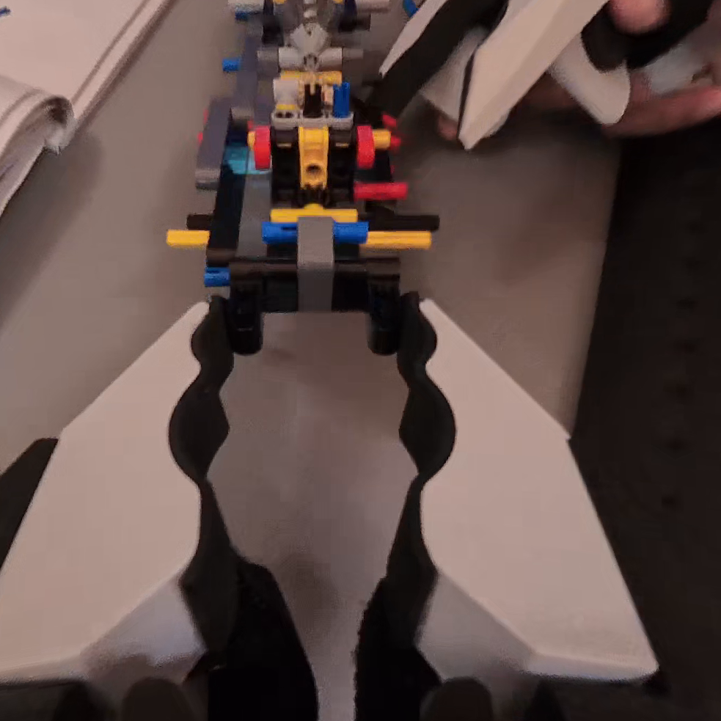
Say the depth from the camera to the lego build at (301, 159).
0.154 m

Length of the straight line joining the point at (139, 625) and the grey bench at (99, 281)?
0.172 m

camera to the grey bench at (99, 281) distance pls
0.209 m

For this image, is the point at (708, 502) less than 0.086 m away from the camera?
No

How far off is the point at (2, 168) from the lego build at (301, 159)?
0.118 m

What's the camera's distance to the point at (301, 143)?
0.153 m

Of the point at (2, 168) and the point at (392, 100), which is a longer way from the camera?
The point at (392, 100)

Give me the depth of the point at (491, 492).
0.086 m

